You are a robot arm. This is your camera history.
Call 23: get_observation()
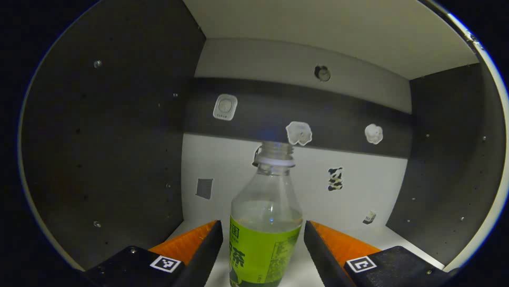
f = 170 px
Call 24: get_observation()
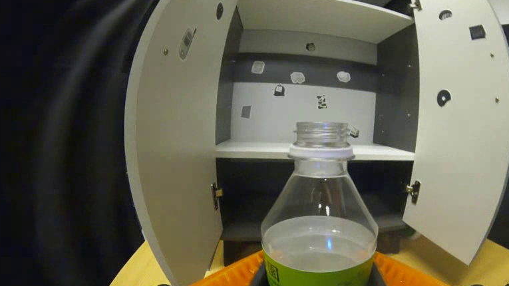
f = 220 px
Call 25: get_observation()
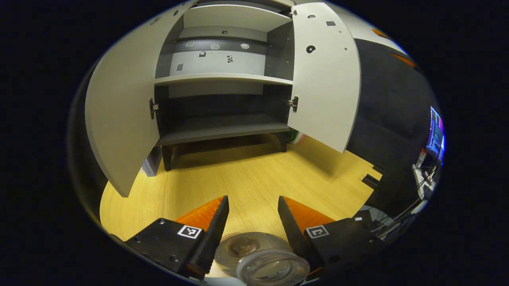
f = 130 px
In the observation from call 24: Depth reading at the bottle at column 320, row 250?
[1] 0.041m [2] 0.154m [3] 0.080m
3

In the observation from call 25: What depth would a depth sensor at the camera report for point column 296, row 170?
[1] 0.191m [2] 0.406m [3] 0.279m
2

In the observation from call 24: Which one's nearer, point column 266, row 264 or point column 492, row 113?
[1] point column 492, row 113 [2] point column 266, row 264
2

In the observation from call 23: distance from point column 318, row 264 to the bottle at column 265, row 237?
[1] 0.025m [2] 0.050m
2

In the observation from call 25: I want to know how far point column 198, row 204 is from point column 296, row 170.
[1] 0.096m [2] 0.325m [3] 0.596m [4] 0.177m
2

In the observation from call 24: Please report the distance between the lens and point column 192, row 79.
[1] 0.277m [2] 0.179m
1

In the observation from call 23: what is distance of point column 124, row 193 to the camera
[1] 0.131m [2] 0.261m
1

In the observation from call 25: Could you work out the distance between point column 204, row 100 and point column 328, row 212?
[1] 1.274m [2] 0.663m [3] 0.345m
2

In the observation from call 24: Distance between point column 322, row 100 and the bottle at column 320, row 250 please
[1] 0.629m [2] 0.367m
1

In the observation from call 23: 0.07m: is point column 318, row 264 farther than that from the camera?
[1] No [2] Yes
2

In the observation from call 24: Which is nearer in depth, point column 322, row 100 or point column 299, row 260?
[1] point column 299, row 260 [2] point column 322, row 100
1

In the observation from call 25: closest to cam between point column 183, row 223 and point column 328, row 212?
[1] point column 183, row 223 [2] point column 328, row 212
1

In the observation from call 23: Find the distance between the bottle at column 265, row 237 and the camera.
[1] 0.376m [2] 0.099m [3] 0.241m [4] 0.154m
2

